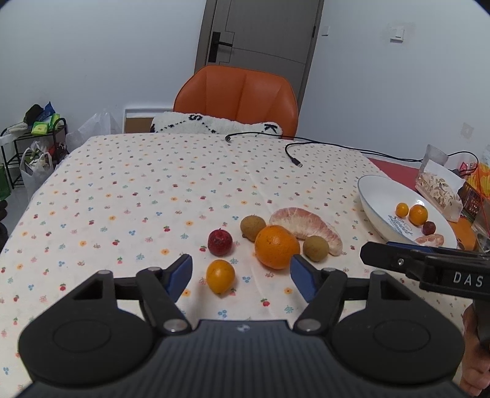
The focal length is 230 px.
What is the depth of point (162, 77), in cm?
136.1
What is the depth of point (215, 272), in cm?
17.4
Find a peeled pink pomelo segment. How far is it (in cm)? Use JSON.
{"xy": [302, 223], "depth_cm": 25.4}
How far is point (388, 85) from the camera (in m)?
0.893
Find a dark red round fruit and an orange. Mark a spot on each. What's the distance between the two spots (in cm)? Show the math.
Dark red round fruit: pixel (220, 241), depth ≈ 20.8 cm
Orange: pixel (276, 245), depth ≈ 19.4 cm
Difference in the image plane ≈ 5.0 cm
Depth difference = 20.8 - 19.4 = 1.4 cm
Straight-line distance = √(difference in the image plane² + depth difference²) = √(5.0² + 1.4²) = 5.2 cm
